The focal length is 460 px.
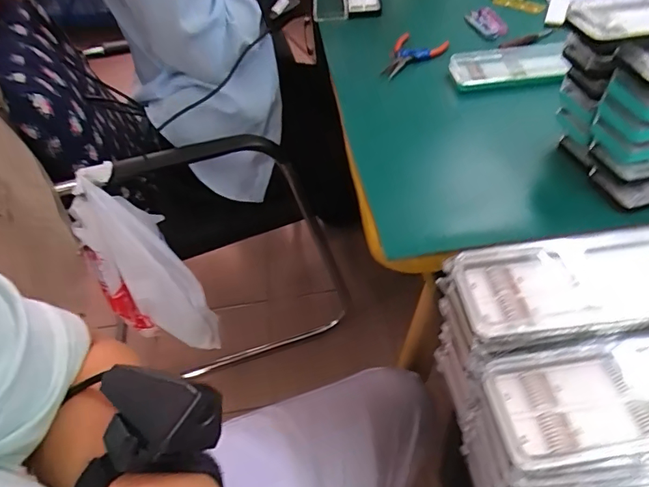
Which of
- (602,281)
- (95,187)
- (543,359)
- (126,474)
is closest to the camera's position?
(126,474)

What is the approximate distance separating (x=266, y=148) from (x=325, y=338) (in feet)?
1.896

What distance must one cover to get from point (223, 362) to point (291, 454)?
2.712 feet

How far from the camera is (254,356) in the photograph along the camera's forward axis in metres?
1.212

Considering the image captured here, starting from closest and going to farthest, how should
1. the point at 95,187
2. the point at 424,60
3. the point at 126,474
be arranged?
1. the point at 126,474
2. the point at 424,60
3. the point at 95,187

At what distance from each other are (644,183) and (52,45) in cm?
96.4

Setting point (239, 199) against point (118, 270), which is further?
point (239, 199)

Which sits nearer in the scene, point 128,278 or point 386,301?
point 128,278

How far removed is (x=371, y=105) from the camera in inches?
27.38

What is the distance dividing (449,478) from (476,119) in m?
0.684

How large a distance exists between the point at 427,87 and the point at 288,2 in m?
0.351

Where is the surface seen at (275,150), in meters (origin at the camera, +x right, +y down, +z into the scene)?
(-0.088, -0.169, 0.843)

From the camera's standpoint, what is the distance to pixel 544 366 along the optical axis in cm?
25.9

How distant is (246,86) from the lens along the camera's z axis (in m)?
0.822

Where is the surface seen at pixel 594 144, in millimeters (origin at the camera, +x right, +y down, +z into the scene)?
(249, -91, 416)

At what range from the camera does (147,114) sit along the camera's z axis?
83.2 cm

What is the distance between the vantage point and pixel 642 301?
294 mm

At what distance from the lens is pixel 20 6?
0.872m

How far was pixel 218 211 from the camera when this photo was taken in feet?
3.185

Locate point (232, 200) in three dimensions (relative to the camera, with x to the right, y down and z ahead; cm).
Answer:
(-19.0, -9.0, 96.5)

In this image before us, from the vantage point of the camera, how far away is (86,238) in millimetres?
788

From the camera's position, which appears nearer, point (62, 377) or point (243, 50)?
point (62, 377)

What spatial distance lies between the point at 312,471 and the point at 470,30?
25.67 inches
